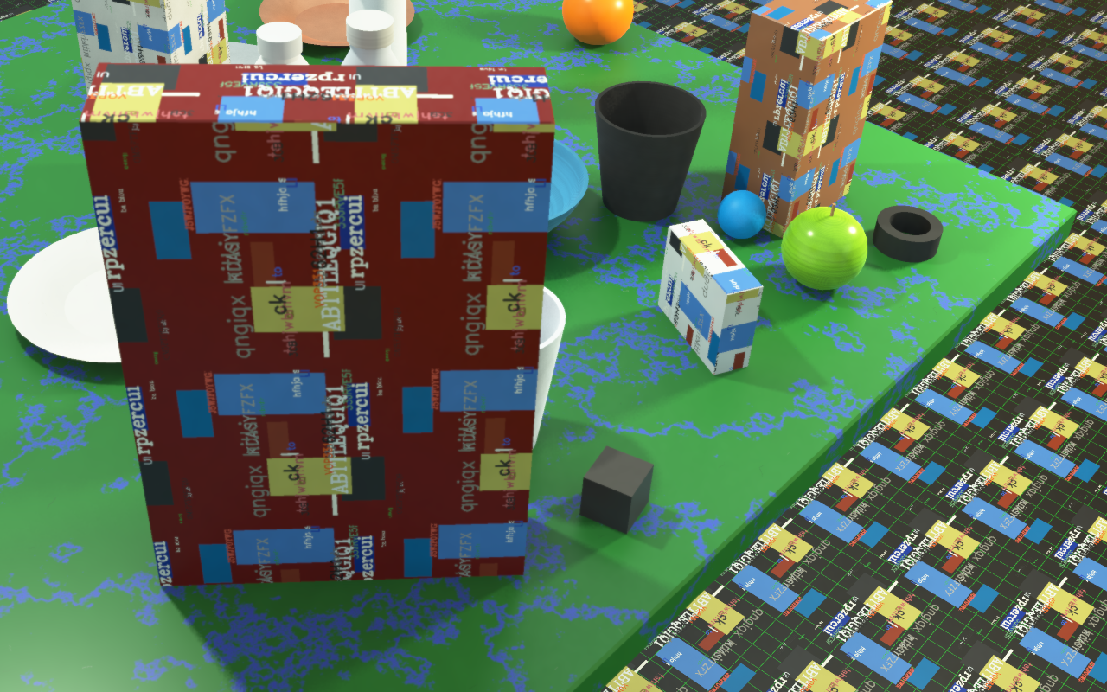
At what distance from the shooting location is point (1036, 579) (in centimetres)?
169.7

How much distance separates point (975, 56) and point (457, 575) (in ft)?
7.52

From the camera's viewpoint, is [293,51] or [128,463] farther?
[293,51]

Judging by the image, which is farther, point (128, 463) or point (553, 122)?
point (128, 463)

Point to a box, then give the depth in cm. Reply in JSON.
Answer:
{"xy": [709, 296], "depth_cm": 92.9}

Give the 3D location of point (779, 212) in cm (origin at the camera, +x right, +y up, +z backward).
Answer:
(17.4, 10.3, -107.2)

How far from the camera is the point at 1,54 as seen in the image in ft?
4.05

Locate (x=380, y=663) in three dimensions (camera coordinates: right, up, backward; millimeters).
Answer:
(-93, -170, -746)

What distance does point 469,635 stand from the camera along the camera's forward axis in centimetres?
76.4

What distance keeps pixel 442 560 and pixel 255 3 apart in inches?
29.51

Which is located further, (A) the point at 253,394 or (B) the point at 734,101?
(B) the point at 734,101

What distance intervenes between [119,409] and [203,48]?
0.27 metres

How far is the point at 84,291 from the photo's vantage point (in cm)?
97.2

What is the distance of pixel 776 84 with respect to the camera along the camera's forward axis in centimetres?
102.0

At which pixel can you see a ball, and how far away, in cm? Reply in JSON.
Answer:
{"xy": [741, 214], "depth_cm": 105.4}

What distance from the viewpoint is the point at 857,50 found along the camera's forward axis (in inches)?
40.44

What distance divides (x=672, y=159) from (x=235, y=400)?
0.46 meters

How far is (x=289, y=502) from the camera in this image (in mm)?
745

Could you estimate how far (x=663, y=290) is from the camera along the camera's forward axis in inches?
39.06
